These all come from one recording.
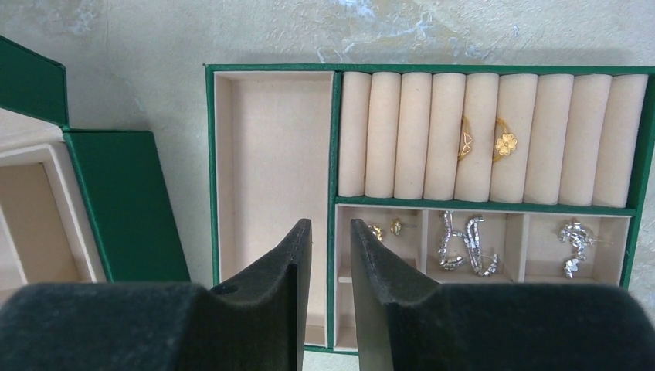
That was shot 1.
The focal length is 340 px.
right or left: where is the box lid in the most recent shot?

Left.

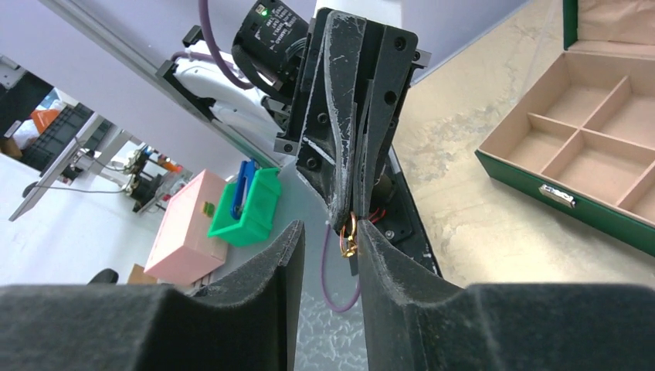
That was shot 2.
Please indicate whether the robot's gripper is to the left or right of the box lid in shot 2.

Left.

